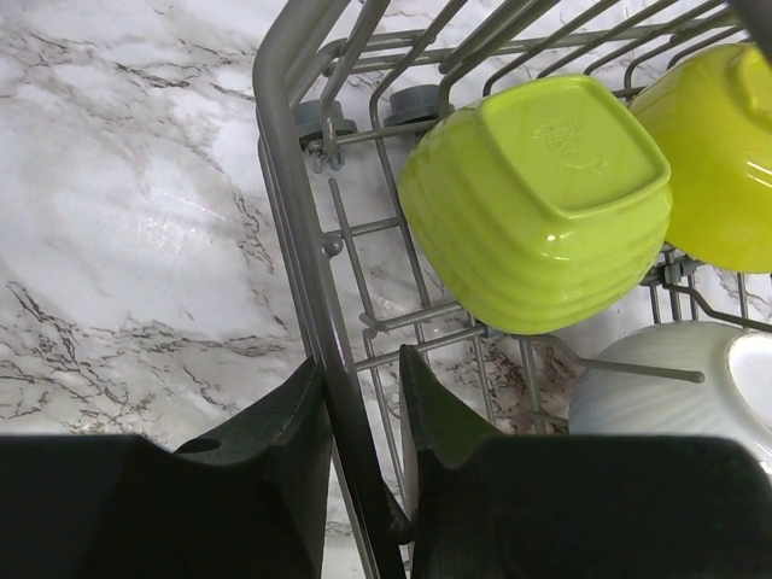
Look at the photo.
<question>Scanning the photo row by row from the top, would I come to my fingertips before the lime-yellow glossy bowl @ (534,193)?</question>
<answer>No.</answer>
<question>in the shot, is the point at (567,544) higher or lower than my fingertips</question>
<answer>Lower.</answer>
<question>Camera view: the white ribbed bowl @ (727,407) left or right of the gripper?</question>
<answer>Right.</answer>
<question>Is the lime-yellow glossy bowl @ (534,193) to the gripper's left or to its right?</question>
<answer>Right.</answer>
